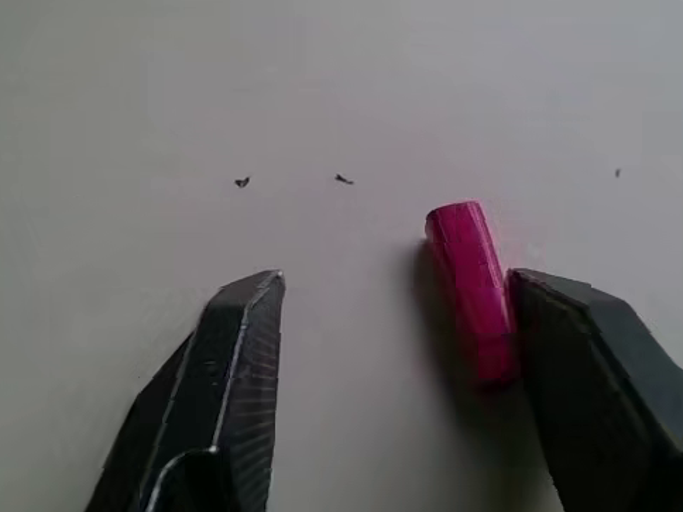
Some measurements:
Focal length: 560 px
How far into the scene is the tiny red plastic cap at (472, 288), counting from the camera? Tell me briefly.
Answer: 10 centimetres or so.
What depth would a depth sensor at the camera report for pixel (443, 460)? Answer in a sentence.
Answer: I'd estimate 9 centimetres.
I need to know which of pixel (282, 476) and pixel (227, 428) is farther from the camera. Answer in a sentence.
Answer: That's pixel (282, 476).
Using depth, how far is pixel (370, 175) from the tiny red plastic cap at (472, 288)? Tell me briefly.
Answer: Around 4 centimetres.
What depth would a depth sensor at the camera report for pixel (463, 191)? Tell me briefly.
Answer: 12 centimetres, roughly.
